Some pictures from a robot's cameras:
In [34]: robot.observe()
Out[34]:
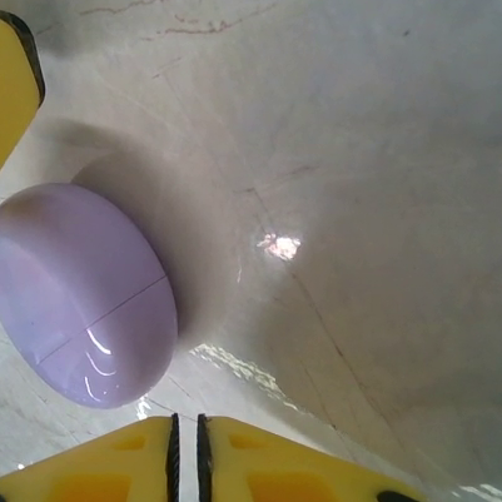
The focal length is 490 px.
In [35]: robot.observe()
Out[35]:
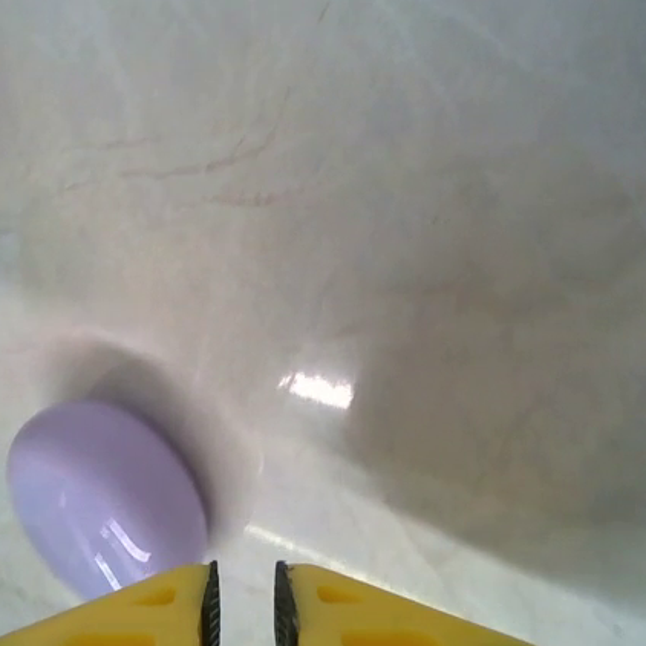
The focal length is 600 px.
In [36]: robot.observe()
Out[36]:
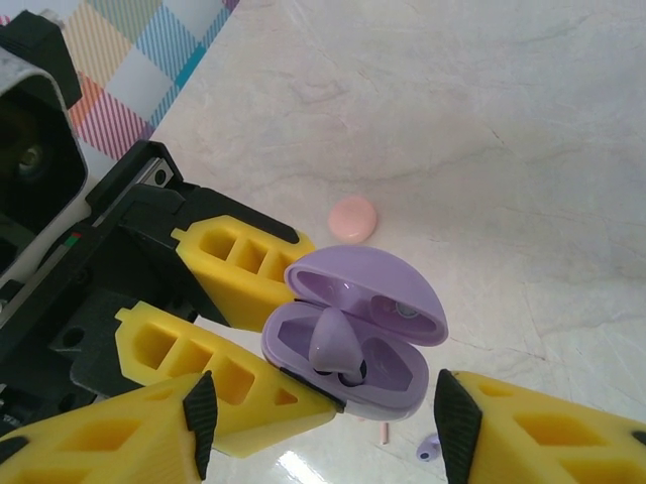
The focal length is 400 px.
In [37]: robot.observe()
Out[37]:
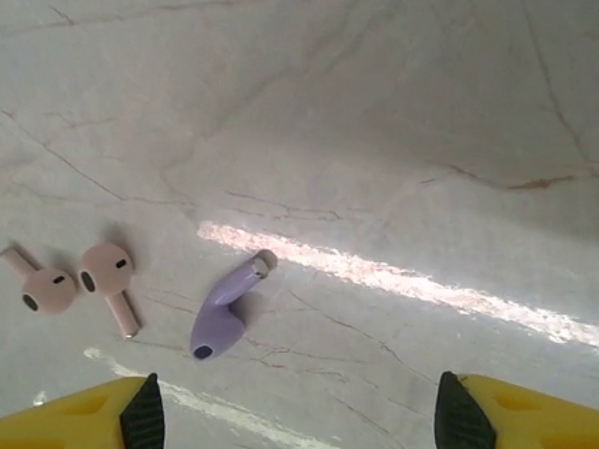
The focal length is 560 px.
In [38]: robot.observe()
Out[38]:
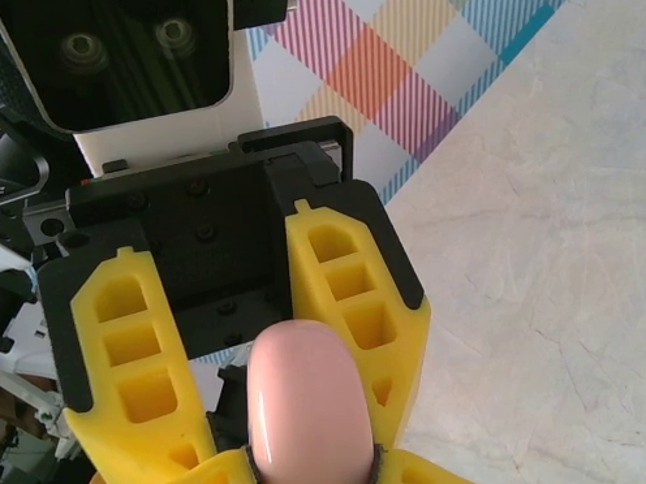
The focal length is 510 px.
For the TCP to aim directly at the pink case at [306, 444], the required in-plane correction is 0.1 inches left and 0.7 inches up.
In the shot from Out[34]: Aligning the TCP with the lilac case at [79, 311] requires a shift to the left.
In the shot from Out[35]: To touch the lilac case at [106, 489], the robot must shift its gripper 1.0 inches left, 0.0 inches up and 1.0 inches forward.
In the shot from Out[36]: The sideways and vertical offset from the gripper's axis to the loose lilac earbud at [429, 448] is 3.2 inches right and 7.6 inches down.
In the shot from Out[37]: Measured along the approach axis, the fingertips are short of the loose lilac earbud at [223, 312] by 2.2 inches.
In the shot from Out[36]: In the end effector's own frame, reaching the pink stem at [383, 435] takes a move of 2.0 inches right, 7.9 inches down and 5.7 inches forward.
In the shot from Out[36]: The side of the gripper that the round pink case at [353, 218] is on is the right.
